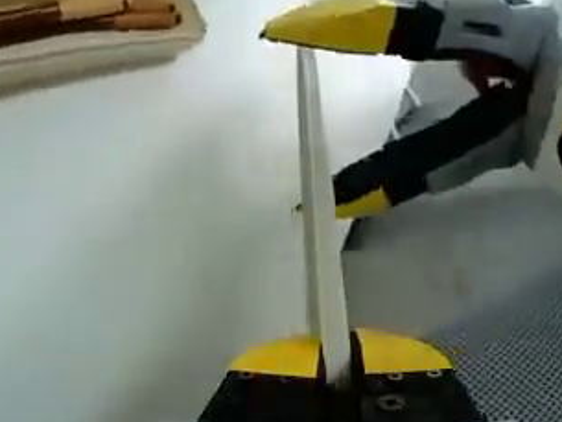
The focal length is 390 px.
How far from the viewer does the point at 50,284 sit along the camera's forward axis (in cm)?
13.9

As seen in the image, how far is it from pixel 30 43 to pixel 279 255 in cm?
19.5

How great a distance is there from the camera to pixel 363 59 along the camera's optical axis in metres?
0.581

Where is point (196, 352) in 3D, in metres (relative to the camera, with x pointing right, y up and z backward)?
(-0.043, -0.070, -0.179)

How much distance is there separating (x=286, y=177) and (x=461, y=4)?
186 mm

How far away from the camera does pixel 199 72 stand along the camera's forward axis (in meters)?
0.261

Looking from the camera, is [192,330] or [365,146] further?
[365,146]

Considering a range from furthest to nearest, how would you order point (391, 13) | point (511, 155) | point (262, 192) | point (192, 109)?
point (262, 192) > point (192, 109) > point (511, 155) > point (391, 13)

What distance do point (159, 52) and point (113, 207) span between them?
10.5 cm

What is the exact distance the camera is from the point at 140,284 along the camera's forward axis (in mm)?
172

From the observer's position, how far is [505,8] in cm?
12.9

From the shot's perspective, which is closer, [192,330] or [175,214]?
[192,330]

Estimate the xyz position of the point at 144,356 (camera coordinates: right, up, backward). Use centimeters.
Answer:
(-6.2, -6.6, -15.9)

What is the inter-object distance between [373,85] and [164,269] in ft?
1.564

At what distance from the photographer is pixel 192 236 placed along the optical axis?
0.206m

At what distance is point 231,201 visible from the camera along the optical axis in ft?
0.787

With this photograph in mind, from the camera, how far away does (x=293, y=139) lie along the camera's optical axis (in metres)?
0.323

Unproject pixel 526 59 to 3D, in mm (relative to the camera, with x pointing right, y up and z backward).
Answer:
(112, 68, -144)

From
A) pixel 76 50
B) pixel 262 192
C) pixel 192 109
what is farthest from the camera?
pixel 262 192

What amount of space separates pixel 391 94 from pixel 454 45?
19.98 inches

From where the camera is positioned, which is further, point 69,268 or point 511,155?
point 511,155

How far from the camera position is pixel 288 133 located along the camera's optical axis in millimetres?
319

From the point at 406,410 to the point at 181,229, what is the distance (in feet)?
0.518
